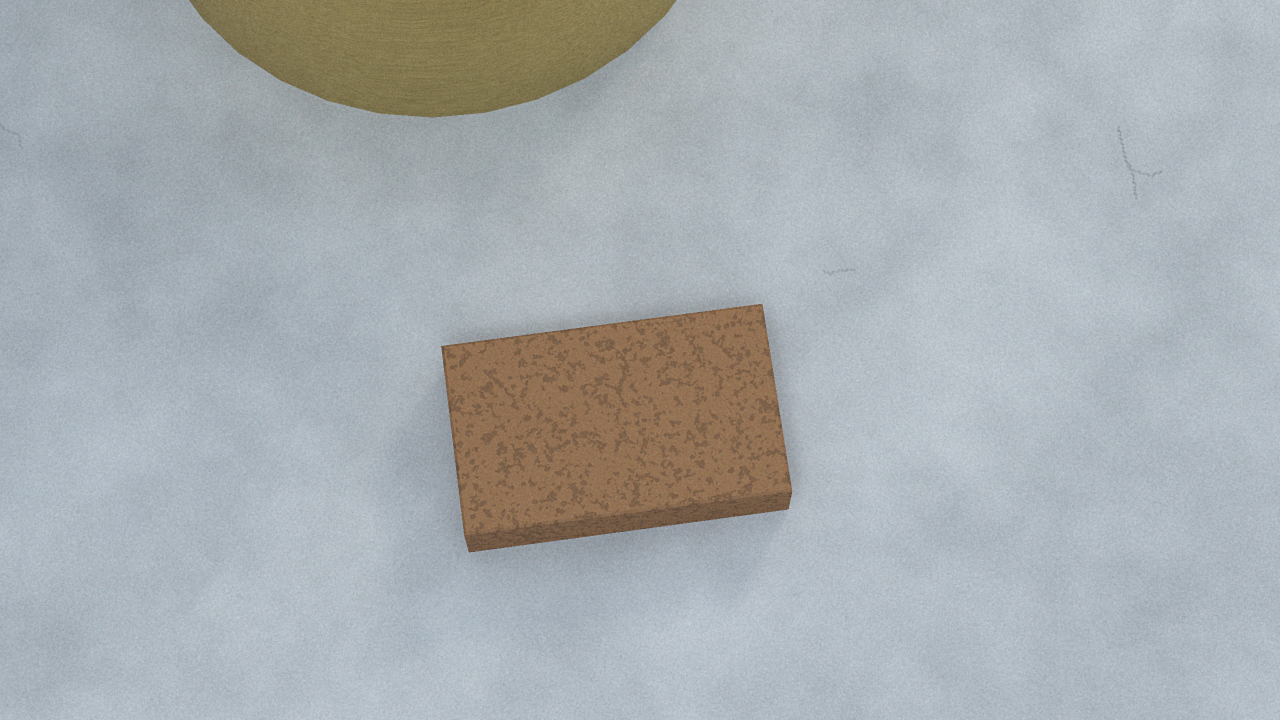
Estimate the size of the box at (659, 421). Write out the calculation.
Actual size ≈ 9.7 cm
Endpoints: (454, 449), (778, 406)
Size in pixels = √((778 − 454)² + (449 − 406)²) = 327 px
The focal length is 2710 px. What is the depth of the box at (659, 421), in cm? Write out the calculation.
Depth = focal length × actual size / size in pixels = 2710 × 9.7 / 327 = 80.4 cm
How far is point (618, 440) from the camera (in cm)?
80.6
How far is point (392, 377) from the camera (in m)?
0.837
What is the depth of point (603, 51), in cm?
85.5
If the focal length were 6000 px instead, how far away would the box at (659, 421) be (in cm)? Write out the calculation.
Depth = focal length × actual size / size in pixels = 6000 × 9.7 / 327 = 178.0 cm
